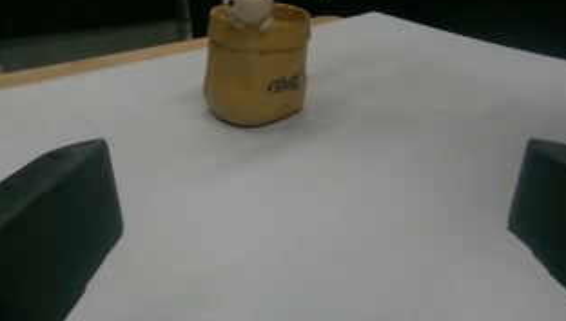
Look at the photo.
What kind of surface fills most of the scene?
Most of the scene is a flat, white surface that looks like paper or a cover on a table.
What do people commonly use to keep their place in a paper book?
A bookmark
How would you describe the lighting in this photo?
The lighting is fairly dim, giving the scene a dull, greyish look.
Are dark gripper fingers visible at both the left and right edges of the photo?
Yes, on both sides.
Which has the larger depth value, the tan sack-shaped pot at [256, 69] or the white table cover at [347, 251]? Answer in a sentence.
My answer is the tan sack-shaped pot.
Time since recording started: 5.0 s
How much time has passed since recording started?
5.0 seconds have passed since recording started.
